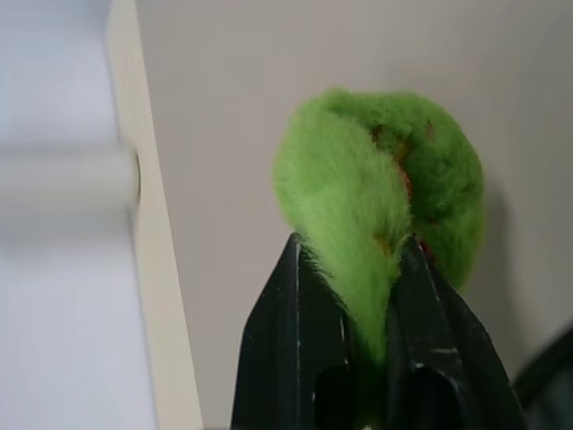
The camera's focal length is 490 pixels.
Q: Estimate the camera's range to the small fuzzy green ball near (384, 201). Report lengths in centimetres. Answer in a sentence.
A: The estimated depth of the small fuzzy green ball near (384, 201) from the camera is 7.1 cm.
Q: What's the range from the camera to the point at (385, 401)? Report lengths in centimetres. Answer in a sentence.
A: Looking through the camera, the point at (385, 401) is about 6.6 cm away.
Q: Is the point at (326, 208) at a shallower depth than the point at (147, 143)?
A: yes
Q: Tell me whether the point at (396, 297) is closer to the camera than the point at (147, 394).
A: yes
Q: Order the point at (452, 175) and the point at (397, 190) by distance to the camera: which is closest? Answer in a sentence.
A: In this photo, of the point at (452, 175) and the point at (397, 190), the one closer to the camera is the point at (397, 190).
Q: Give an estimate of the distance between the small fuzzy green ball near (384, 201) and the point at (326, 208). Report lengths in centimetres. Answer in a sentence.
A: Measured in 3D, the distance from the small fuzzy green ball near (384, 201) to the point at (326, 208) is 0.9 cm.
